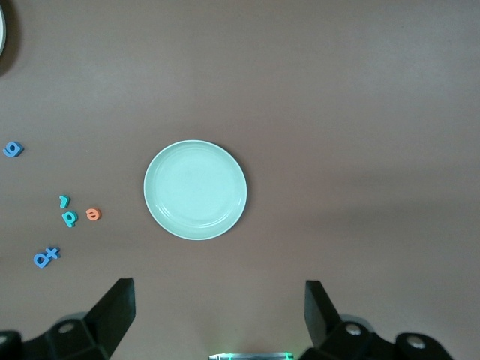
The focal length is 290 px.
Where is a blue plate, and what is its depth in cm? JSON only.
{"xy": [193, 184], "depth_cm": 57.5}
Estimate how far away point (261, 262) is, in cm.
61.3
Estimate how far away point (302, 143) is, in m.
0.553
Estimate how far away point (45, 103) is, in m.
0.551
